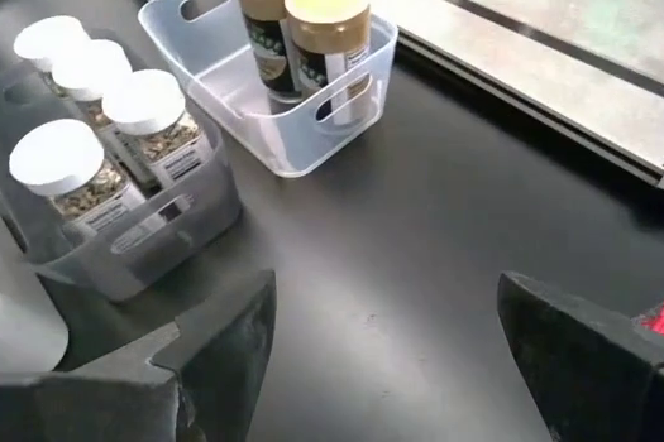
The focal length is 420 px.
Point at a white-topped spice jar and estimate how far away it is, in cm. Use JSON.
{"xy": [61, 166], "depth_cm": 22.7}
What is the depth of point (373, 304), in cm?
29.5
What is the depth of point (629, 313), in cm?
28.0
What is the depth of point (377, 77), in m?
0.340
